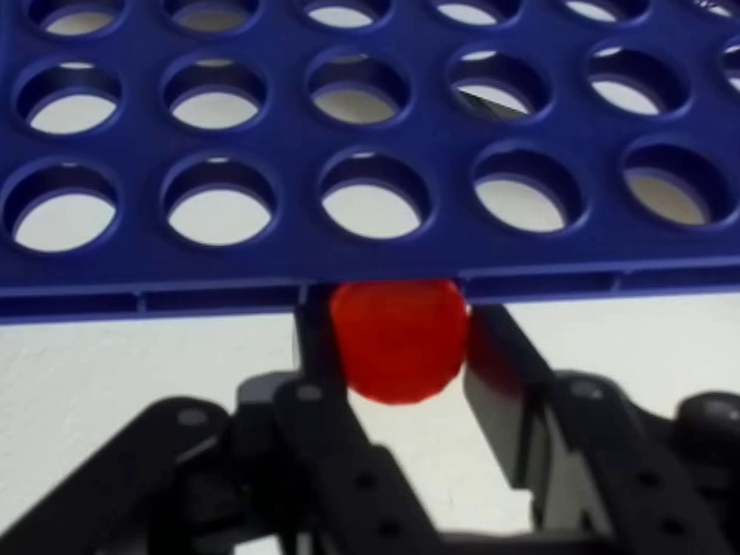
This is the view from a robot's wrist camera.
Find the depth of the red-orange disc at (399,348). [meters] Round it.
Around 0.16 m.
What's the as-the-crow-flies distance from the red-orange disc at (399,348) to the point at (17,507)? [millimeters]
Just about 202 mm.
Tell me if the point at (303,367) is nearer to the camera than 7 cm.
no
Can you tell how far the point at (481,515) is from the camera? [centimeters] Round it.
Roughly 42 cm from the viewpoint.
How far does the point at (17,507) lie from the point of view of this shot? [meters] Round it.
0.29 m, roughly.
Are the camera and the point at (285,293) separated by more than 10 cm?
yes
